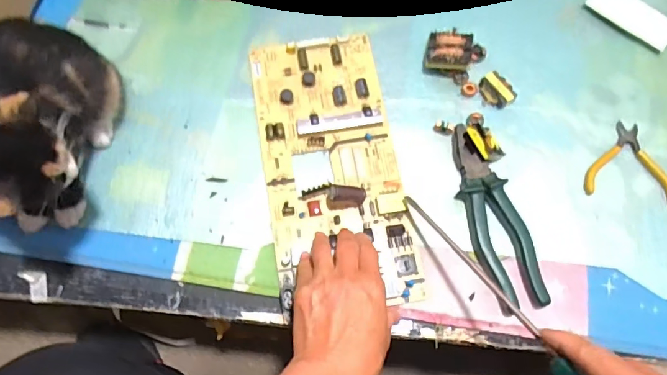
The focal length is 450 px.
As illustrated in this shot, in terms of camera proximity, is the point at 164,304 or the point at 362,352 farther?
the point at 164,304

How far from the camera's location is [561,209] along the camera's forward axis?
476 millimetres

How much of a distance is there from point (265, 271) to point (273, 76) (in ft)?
0.744

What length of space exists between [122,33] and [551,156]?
0.522 metres

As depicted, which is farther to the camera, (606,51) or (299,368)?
(606,51)

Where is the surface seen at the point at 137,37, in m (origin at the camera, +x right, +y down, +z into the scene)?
(-0.240, -0.184, 0.556)

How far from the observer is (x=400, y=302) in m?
0.449

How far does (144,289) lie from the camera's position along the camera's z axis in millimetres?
456

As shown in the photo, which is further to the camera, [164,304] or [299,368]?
[164,304]

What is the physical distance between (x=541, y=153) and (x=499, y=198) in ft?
0.264

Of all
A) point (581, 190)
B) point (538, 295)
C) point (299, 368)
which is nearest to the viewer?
point (299, 368)

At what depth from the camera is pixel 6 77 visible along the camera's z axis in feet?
1.225

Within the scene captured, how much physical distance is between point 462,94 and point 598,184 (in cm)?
17.4

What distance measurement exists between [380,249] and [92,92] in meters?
0.323

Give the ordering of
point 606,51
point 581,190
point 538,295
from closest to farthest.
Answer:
1. point 538,295
2. point 581,190
3. point 606,51

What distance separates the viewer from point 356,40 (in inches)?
21.58

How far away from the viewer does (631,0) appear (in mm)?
569

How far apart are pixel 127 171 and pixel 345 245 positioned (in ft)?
0.841

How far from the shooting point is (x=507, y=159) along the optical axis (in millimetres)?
493

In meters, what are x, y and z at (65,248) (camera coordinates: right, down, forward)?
(-0.271, 0.061, 0.458)

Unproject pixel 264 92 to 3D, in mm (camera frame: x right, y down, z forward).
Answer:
(-79, -110, 524)

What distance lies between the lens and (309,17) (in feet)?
1.873

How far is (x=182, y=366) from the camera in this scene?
2.247ft
